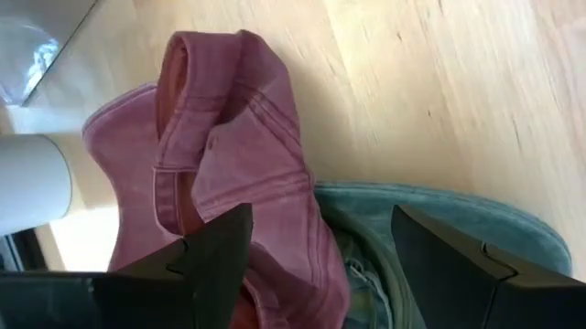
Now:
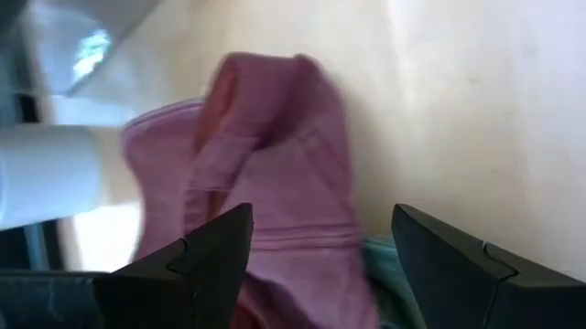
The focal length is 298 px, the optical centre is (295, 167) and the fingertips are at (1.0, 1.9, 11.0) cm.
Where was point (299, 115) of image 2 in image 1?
[250, 87]
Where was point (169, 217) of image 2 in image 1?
[144, 205]
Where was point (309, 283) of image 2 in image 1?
[275, 232]
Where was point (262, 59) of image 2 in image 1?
[205, 39]
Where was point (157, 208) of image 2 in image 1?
[132, 199]
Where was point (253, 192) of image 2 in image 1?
[216, 162]
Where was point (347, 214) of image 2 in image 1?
[298, 162]
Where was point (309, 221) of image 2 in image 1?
[267, 175]
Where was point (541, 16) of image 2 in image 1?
out of view
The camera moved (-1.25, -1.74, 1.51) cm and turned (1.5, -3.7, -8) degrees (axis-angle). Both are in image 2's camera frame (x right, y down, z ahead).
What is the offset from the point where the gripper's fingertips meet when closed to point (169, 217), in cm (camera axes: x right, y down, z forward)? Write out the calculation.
Same point in image 1: (144, 205)
Lens distortion: small
With the camera's turn undone = (144, 205) rotated by (-1.5, 3.7, 8) degrees = (163, 192)
Shift in y = 192 - 217 = -25 px
Pixels from centre = 192 - 167 = 25 px
Depth = (focal length × move down - pixels from centre × move ahead) / shift = (298 × (-1.74) - 25 × 1.51) / (-25) = (-518.52 - 37.75) / (-25) = -556.27 / (-25) = 22.3 cm
Right of the camera = (x - centre x) × depth / focal length = (169 - 295) × 22.3 / 298 = -9.4 cm
Down from the camera = (y - centre y) × depth / focal length = (217 - 167) × 22.3 / 298 = 3.7 cm
From the fingertips = (right, down, depth) - fingertips = (-9.4, 3.7, 22.3) - (1.0, 1.9, 11.0) = (-10.4, 1.8, 11.3) cm
Between the fingers? no
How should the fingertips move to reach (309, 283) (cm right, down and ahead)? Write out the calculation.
Same point in image 1: (275, 232)
Lens distortion: small
With the camera's turn undone = (275, 232) rotated by (-1.5, 3.7, 8) degrees = (285, 238)
Shift in y = 238 - 283 = -45 px
Pixels from centre = 238 - 167 = 71 px
Depth = (focal length × move down - pixels from centre × move ahead) / shift = (298 × (-1.74) - 71 × 1.51) / (-45) = (-518.52 - 107.21) / (-45) = -625.73 / (-45) = 13.9 cm
Right of the camera = (x - centre x) × depth / focal length = (309 - 295) × 13.9 / 298 = 0.7 cm
Down from the camera = (y - centre y) × depth / focal length = (283 - 167) × 13.9 / 298 = 5.4 cm
From the fingertips = (right, down, depth) - fingertips = (0.7, 5.4, 13.9) - (1.0, 1.9, 11.0) = (-0.3, 3.5, 2.9) cm
Between the fingers? no
